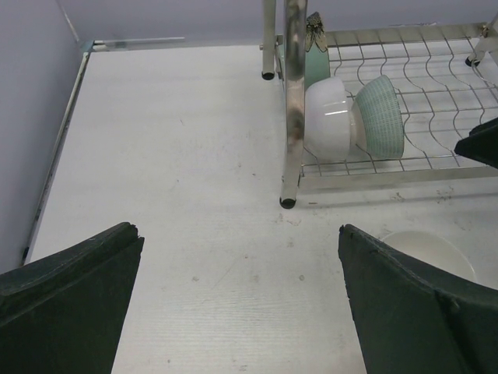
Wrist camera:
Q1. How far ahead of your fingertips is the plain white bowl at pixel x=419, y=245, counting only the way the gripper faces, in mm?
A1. 139 mm

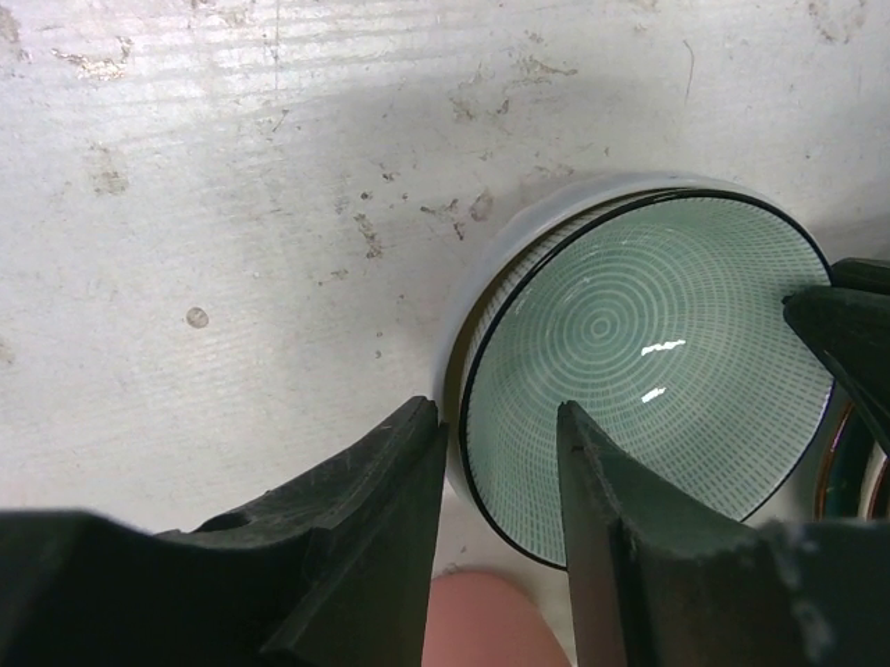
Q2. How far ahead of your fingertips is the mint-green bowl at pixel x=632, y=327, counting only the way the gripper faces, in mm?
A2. 42 mm

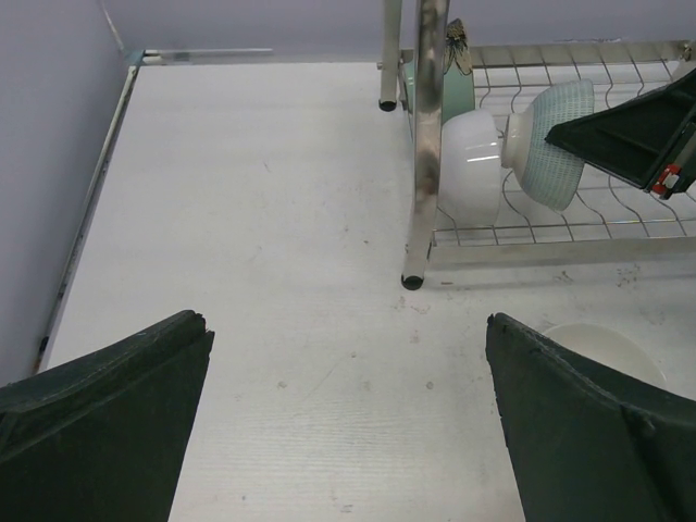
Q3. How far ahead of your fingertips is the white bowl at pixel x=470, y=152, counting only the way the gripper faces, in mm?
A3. 251 mm

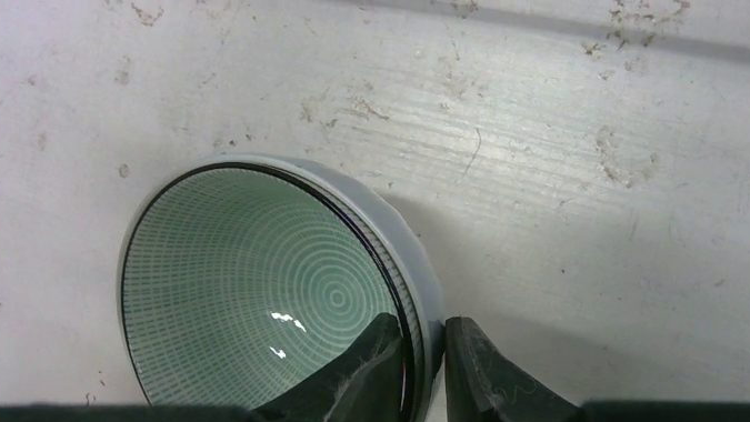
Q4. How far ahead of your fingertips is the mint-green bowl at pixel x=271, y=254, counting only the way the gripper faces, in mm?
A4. 35 mm

